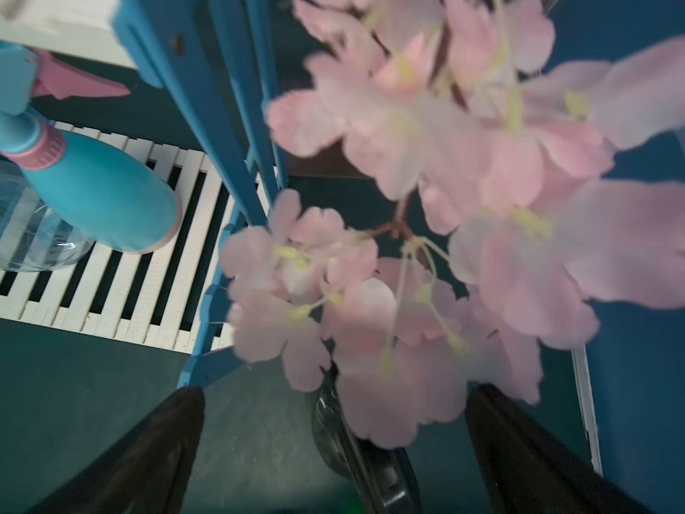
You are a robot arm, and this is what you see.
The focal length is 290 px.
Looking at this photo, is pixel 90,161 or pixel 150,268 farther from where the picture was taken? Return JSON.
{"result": "pixel 150,268"}
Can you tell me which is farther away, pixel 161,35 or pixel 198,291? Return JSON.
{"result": "pixel 198,291"}
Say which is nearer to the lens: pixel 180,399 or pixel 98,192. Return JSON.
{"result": "pixel 180,399"}
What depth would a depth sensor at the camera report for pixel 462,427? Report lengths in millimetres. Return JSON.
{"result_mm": 332}
